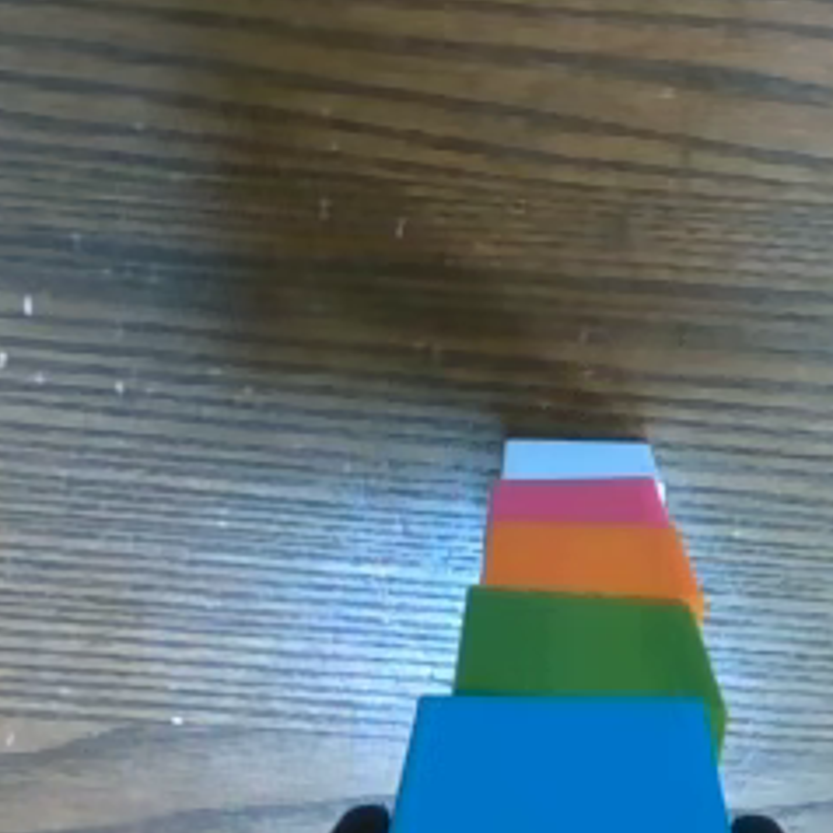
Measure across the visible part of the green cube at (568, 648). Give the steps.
Real span ≈ 2.8 cm
Edges: (462, 627), (716, 679)
Span in the image = √((716 - 462)² + (679 - 627)²) = 259 px
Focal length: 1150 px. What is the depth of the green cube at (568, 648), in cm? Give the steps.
Depth = focal length · real span / span in the image = 1150 · 2.8 / 259 = 12.4 cm
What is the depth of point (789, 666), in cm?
21.9
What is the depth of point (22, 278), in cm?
19.5
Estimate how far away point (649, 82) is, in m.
0.187
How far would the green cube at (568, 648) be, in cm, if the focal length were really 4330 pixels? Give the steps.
Depth = focal length · real span / span in the image = 4330 · 2.8 / 259 = 46.8 cm
